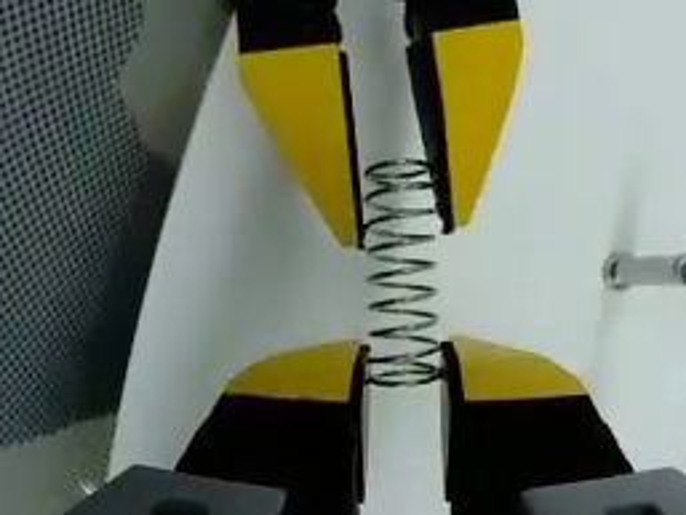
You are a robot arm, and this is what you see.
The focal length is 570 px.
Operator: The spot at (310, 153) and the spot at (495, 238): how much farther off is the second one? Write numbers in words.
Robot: Eleven centimetres
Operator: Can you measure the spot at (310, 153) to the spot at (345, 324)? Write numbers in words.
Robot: Twelve centimetres
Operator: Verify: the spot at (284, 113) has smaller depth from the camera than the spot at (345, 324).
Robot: Yes
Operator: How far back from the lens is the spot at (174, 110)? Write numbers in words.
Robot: Twenty-four centimetres
